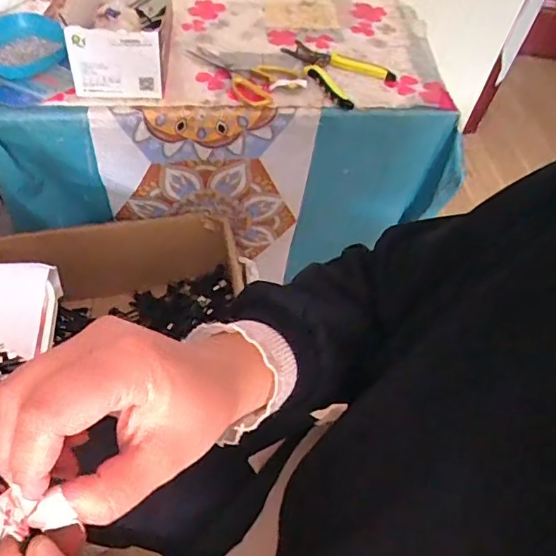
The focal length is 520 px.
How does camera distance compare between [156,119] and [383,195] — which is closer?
[156,119]

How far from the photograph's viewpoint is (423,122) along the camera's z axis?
30.83 inches

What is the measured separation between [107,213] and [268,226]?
0.275 metres

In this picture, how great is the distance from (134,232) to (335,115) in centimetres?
37.3

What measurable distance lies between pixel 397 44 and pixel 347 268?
59.2 centimetres

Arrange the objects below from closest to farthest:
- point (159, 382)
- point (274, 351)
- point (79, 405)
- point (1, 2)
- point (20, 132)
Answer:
1. point (79, 405)
2. point (159, 382)
3. point (274, 351)
4. point (20, 132)
5. point (1, 2)

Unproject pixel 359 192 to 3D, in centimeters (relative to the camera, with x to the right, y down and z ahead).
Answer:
(12.8, -14.0, 87.9)

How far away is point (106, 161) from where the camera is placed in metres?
0.751

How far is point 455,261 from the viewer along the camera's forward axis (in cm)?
31.8

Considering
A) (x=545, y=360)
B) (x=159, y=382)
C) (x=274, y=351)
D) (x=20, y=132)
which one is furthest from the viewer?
(x=20, y=132)

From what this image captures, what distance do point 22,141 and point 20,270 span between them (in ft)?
0.845

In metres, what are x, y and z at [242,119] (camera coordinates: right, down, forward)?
(-0.053, -0.220, 0.731)

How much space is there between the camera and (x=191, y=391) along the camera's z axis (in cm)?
22.8

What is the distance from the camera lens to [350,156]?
81.0cm

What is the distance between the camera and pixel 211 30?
32.74 inches

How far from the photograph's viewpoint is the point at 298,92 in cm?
75.4

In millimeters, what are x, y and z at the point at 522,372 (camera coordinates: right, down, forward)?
(117, 46, 268)

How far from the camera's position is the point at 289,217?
2.945 ft

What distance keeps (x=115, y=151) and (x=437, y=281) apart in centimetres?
56.2

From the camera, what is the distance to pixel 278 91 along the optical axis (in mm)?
749

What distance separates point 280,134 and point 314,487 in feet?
1.818

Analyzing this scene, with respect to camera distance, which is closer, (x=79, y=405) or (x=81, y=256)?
(x=79, y=405)

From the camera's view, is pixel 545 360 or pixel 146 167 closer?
pixel 545 360
